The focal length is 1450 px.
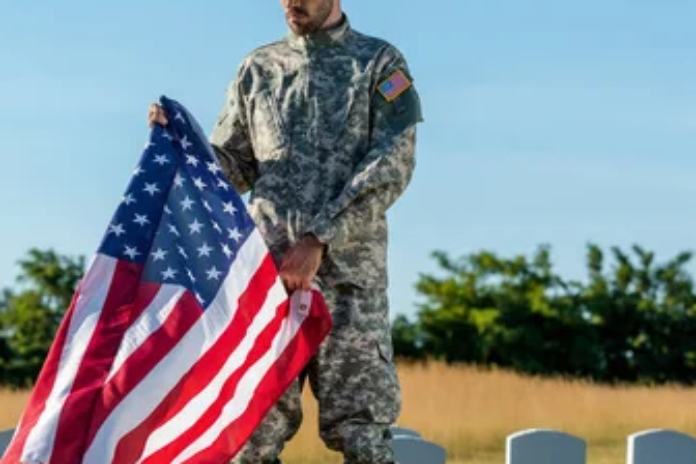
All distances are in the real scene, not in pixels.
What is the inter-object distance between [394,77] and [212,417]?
1.39 m

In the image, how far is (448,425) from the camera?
18.4m

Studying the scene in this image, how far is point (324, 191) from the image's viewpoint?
17.1 feet

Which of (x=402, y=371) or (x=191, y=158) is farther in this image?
(x=402, y=371)

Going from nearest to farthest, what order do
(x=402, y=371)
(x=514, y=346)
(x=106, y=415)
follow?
(x=106, y=415) < (x=402, y=371) < (x=514, y=346)

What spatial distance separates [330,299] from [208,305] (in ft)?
1.44

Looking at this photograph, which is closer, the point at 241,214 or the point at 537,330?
the point at 241,214

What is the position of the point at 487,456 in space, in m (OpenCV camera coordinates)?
(1.66, 2.68, 17.30)

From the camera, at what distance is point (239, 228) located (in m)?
5.12

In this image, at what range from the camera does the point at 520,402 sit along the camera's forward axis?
20.7m

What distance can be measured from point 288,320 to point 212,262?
0.35 metres

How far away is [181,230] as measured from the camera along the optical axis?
5226 millimetres

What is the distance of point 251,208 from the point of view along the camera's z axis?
536 cm

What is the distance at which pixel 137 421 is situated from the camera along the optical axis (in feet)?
16.5

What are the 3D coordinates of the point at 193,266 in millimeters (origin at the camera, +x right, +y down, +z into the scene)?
(-555, 122, 5184)

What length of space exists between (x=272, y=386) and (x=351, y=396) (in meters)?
0.32

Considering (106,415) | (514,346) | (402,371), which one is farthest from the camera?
(514,346)

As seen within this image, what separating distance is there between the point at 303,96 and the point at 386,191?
47 cm

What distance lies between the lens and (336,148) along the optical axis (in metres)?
5.24

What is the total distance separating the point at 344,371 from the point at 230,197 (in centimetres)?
74

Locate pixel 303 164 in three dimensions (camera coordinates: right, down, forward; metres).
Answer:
(-0.16, -0.24, 5.24)

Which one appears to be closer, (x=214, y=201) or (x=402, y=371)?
(x=214, y=201)

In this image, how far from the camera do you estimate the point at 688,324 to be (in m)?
32.9
